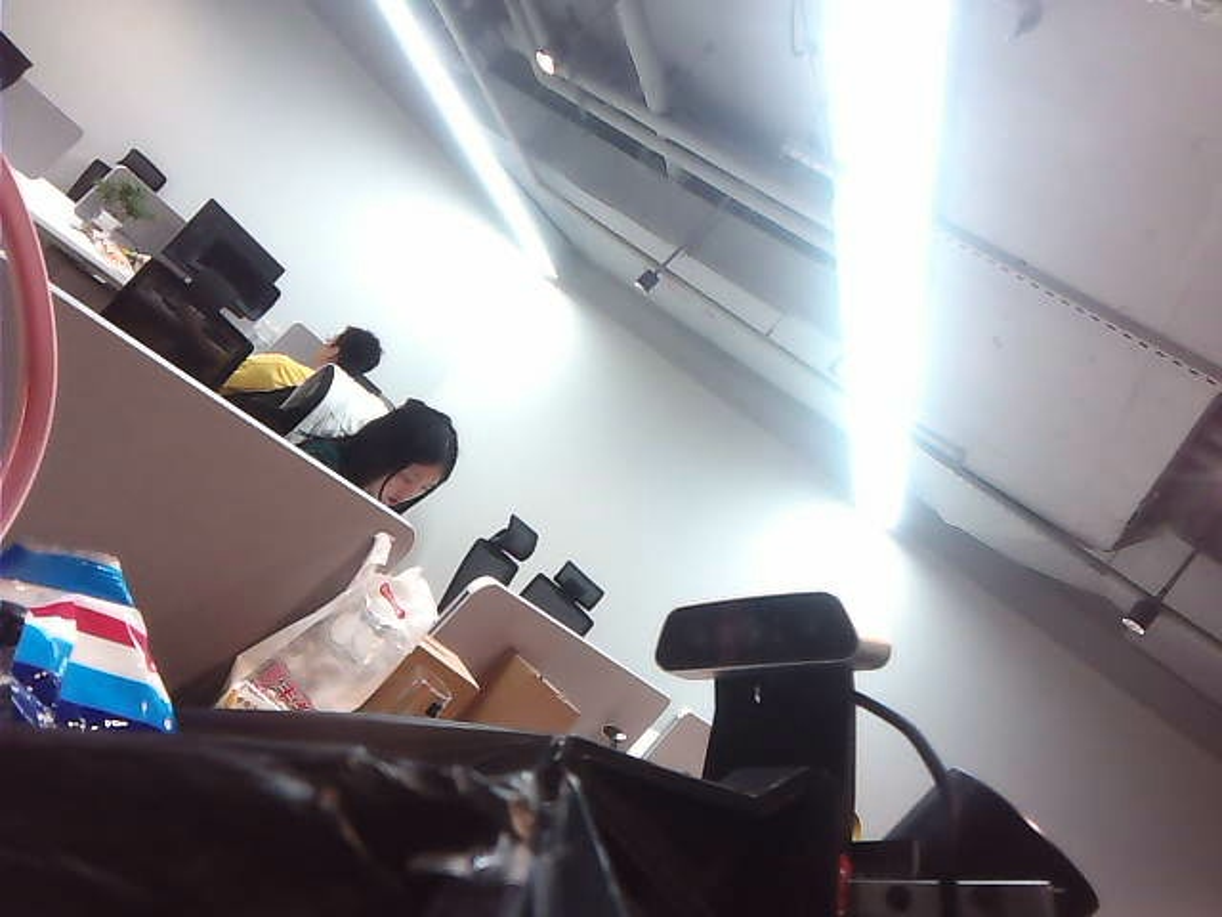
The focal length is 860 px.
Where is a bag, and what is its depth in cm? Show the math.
Location: (329, 660)
Edges: (303, 619), (370, 696)
Apparent size = √((370 − 303)² + (696 − 619)²) = 102 px
Actual size ≈ 12.4 cm
Distance from the camera = focal length × actual size / apparent size = 860 × 12.4 / 102 = 104.5 cm
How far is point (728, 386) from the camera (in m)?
5.607
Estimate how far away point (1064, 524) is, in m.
4.002
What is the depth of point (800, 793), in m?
0.236
